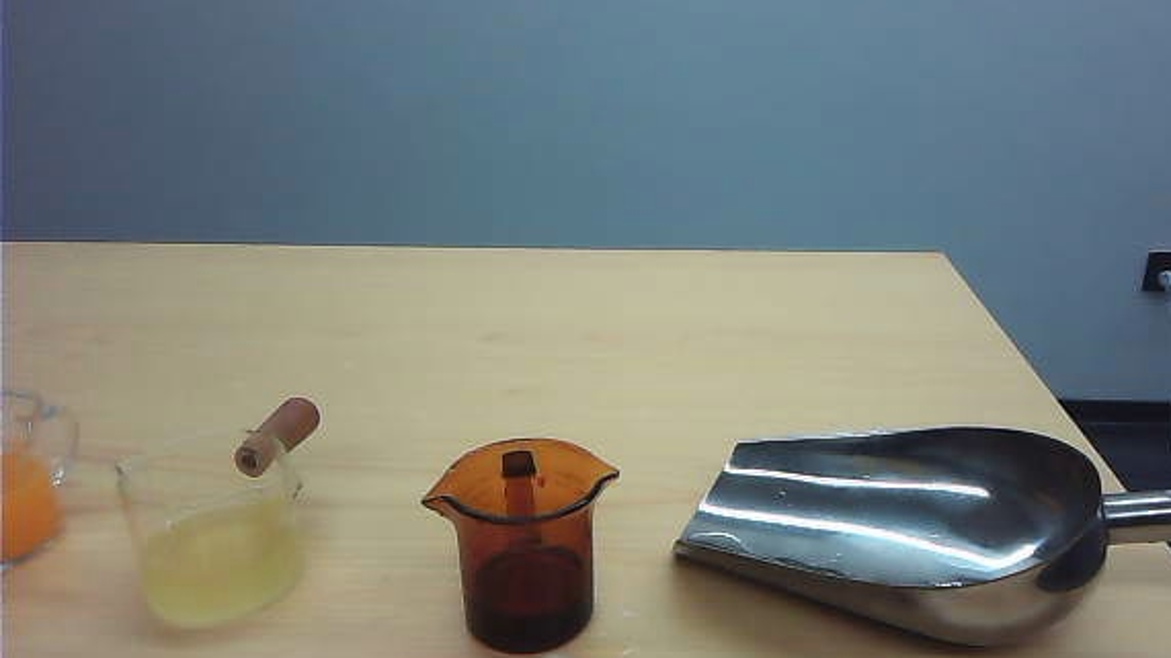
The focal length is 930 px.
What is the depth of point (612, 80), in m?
1.72
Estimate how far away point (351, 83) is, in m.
1.70
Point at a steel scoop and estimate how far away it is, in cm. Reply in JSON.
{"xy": [903, 527], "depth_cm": 38.5}
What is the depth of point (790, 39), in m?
1.71
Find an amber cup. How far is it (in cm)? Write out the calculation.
Pixel: (523, 548)
Opposite edges: (491, 648), (529, 438)
Size in the image = sqrt((529 - 491)^2 + (648 - 438)^2) = 213 px
True size ≈ 7.9 cm
Distance from the camera = focal length * true size / size in the image = 930 * 7.9 / 213 = 34.5 cm
